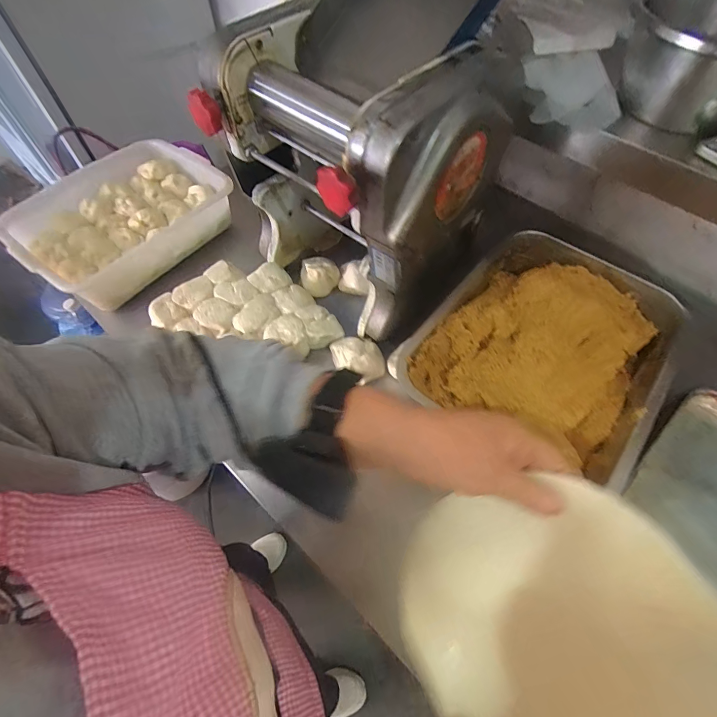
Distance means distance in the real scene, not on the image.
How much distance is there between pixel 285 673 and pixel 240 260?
733 mm

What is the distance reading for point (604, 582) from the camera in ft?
0.717

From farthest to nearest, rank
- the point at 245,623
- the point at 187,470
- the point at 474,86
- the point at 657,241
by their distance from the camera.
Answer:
1. the point at 657,241
2. the point at 474,86
3. the point at 187,470
4. the point at 245,623

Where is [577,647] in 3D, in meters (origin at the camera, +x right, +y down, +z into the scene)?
(0.124, 0.164, 0.215)

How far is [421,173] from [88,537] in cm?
38.0

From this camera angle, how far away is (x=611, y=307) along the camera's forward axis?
19.97 inches

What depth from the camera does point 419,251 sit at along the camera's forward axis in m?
0.441

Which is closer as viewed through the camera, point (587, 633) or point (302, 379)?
point (587, 633)

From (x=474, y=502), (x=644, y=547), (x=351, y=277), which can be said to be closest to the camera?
(x=644, y=547)

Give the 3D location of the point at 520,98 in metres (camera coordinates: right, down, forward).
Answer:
(0.198, -0.319, 0.465)

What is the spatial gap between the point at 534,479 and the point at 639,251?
745mm

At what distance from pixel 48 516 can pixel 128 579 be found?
0.049 meters

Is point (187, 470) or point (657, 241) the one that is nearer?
point (187, 470)

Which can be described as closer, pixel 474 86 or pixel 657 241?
pixel 474 86

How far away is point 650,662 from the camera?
19.1 centimetres

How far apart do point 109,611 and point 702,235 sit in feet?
3.090

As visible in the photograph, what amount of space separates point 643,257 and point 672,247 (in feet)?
0.173

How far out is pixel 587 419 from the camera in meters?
0.467

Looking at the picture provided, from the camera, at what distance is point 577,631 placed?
218 mm

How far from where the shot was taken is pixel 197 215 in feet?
2.179

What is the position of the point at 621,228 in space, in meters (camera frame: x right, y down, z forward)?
(0.530, -0.262, 0.765)

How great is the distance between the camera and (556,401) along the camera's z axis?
0.484 meters

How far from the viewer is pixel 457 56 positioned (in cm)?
38.8
